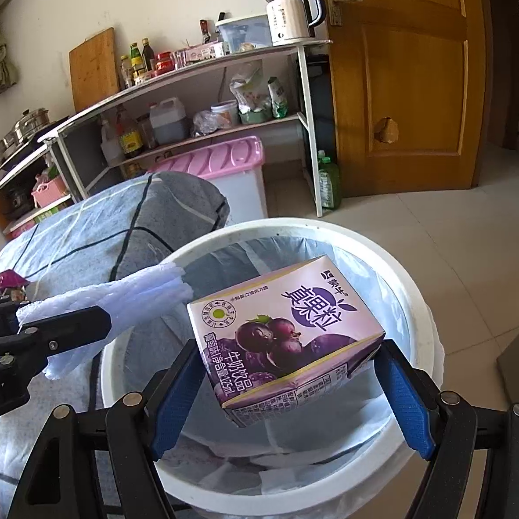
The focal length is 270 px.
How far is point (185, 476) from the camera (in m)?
0.112
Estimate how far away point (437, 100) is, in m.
0.857
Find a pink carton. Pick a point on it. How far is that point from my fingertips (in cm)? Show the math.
Where the fingertips would meet: at (290, 349), depth: about 12.9 cm
Pink carton: at (284, 336), depth: about 9.9 cm
Forward = object depth - fingertip depth = 9.9 - 12.9 = -3.0 cm
Right of the fingertips: about -0.3 cm
Down from the fingertips: about -1.3 cm
Total distance = sqrt(forward^2 + right^2 + down^2) = sqrt((-3.0)^2 + (-0.3)^2 + (-1.3)^2) = 3.3 cm
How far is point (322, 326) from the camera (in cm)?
10.2
